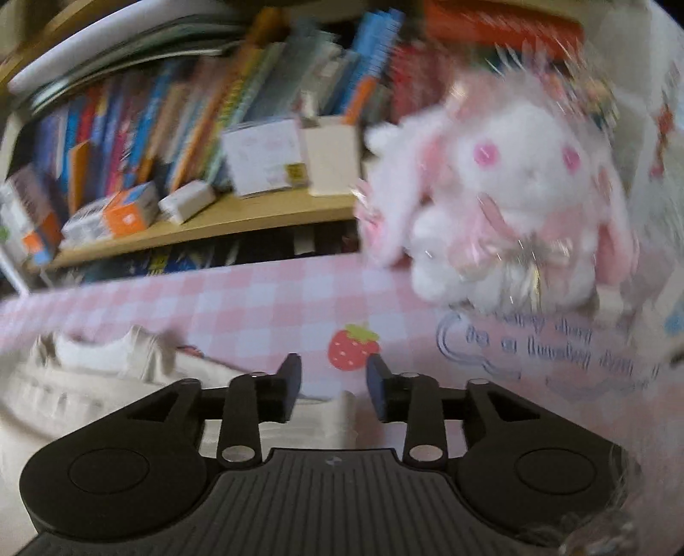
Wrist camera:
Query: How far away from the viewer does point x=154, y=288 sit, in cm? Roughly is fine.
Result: 31 centimetres.
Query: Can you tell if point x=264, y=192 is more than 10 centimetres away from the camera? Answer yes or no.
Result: Yes.
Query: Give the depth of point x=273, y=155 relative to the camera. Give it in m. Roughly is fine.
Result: 0.30 metres.
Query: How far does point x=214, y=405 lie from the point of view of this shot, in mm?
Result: 83 millimetres.
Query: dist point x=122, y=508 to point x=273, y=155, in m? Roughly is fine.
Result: 0.32 metres.
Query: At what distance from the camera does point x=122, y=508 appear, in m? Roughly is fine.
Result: 0.03 metres.
